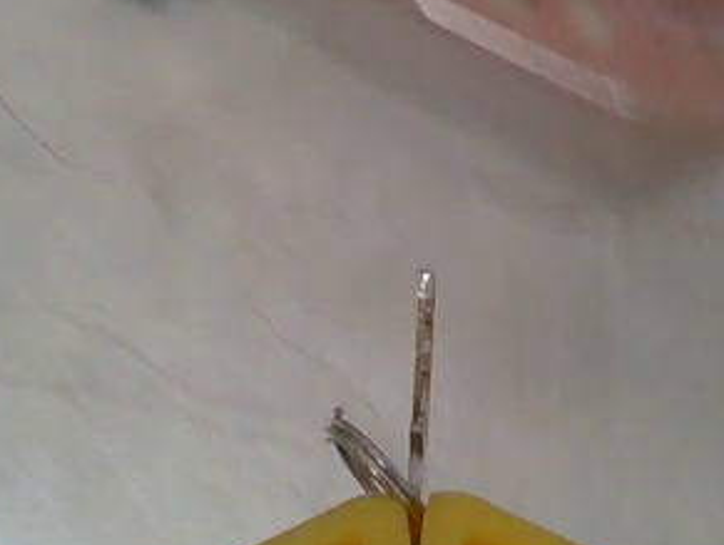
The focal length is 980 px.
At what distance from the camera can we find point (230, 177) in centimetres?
21.5

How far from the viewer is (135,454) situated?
21.5 cm

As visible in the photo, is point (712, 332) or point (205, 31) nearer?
point (712, 332)

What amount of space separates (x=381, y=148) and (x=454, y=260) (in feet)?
0.094

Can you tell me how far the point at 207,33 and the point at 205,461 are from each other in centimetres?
9.4

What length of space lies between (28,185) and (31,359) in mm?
39

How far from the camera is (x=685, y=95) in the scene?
0.380ft

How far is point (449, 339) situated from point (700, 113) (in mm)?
98

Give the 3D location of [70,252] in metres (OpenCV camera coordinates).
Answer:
(-0.065, -0.005, 0.221)

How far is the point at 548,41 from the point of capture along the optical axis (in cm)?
11.9

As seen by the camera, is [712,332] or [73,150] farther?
[73,150]

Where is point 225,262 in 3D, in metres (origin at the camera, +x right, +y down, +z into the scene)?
(-0.030, -0.002, 0.214)

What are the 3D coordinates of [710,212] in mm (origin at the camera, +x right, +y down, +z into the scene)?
(71, -12, 196)

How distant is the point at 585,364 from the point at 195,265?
0.086m

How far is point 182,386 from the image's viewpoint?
0.214 m

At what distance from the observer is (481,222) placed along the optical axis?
20.5 cm

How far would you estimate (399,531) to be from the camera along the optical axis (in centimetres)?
8.5

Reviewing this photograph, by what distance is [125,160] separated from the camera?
0.220 metres

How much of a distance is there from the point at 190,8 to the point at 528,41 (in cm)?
12.0

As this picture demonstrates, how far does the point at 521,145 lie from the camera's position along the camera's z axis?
0.669 feet
